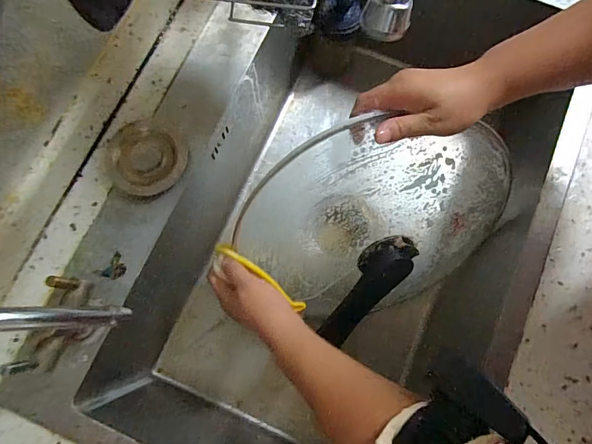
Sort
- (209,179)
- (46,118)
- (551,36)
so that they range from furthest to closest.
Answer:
(209,179) → (46,118) → (551,36)

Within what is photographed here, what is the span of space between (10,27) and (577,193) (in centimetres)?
55.7

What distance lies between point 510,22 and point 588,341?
392 mm

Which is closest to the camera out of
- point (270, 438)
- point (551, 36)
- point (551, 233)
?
point (551, 36)

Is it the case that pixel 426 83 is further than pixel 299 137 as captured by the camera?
No

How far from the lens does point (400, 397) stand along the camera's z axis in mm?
329

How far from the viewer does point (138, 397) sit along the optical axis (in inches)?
20.06

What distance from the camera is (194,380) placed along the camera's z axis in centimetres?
56.5

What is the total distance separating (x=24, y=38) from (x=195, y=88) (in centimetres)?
17.1

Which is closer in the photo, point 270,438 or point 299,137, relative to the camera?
point 270,438

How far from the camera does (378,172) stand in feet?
1.252

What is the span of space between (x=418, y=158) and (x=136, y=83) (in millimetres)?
323

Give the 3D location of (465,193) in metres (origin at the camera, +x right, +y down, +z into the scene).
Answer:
(0.179, -0.030, 0.430)

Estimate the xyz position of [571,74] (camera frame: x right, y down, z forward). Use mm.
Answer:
(220, -118, 327)

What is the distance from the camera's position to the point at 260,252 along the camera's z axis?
0.442m

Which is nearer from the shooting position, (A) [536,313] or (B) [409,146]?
(B) [409,146]

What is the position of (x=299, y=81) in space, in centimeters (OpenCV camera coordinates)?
(0.6, -23.1, 67.2)

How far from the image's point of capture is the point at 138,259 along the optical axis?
1.384 feet

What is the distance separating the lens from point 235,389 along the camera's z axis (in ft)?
1.869

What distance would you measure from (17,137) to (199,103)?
17.9 centimetres

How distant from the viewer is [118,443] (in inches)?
15.32

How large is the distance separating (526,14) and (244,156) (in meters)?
0.416

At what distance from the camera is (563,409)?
39.6 centimetres
